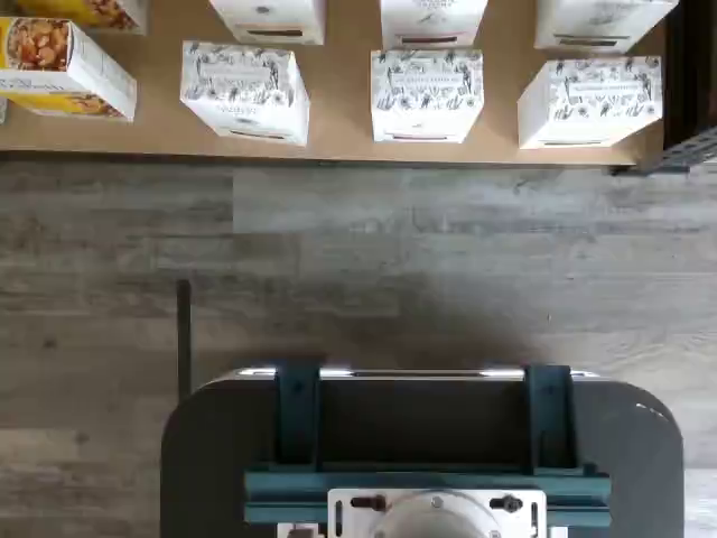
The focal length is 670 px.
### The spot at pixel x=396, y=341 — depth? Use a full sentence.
The z-distance from the camera to the spot at pixel x=396, y=341 is 989 millimetres.

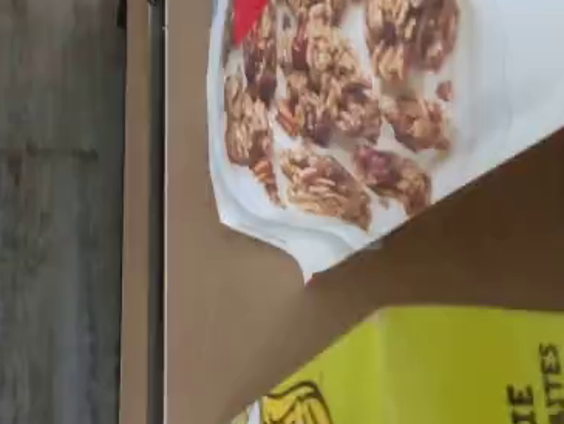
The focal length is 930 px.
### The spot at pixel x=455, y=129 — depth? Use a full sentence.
The z-distance from the camera to the spot at pixel x=455, y=129 is 205 millimetres.

